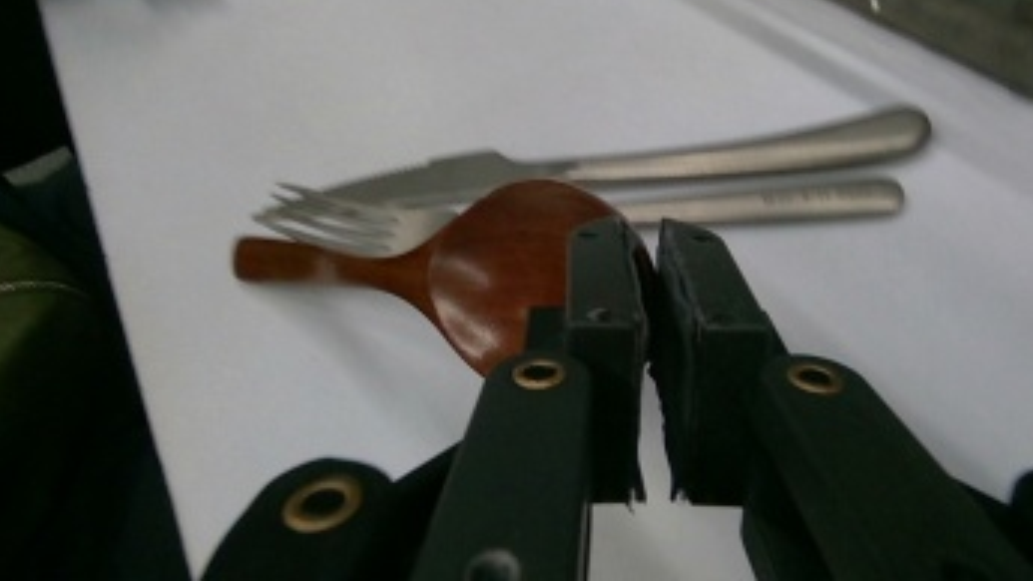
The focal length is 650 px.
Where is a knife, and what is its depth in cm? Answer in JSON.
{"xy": [884, 136], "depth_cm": 19.1}
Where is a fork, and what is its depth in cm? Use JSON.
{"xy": [342, 226], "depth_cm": 22.7}
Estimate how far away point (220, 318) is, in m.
0.22
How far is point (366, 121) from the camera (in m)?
0.26
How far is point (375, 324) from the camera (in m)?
0.20
